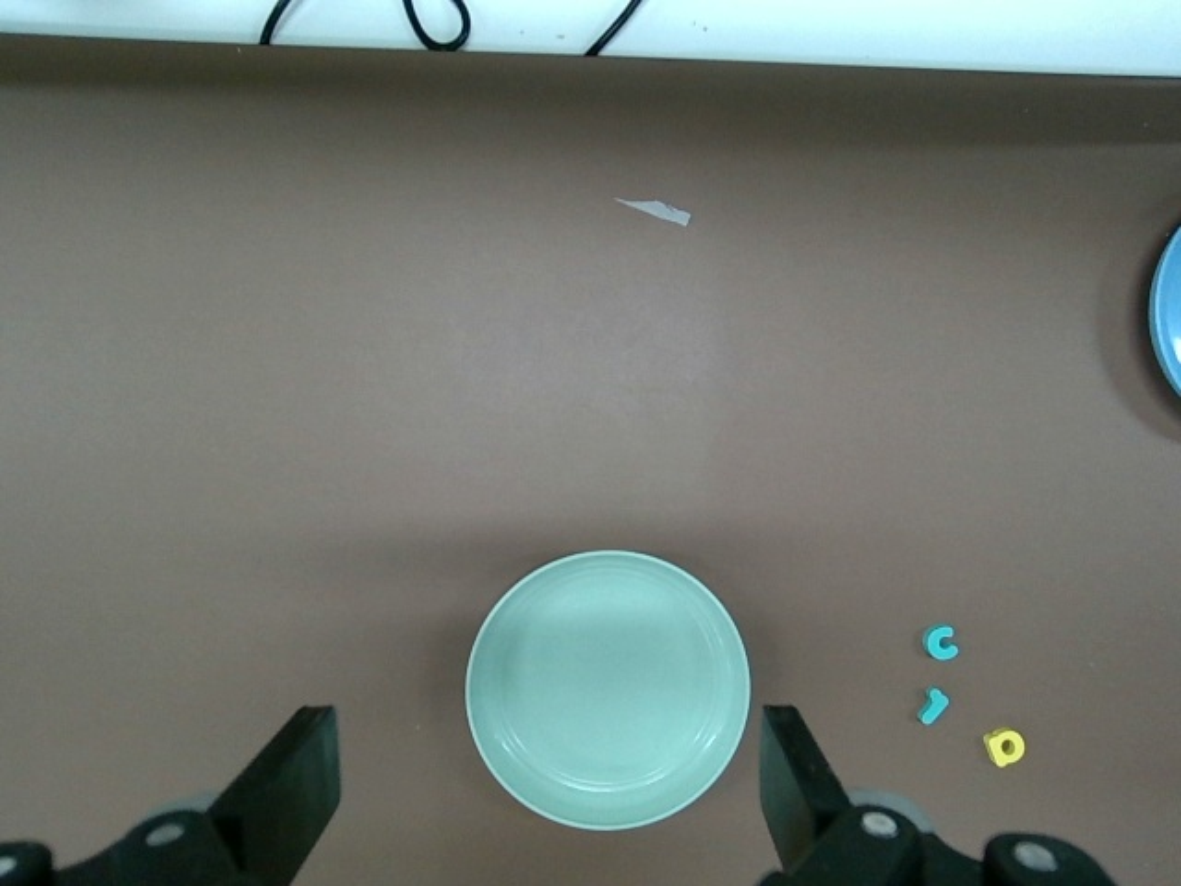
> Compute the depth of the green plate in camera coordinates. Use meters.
0.517
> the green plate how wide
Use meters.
0.196
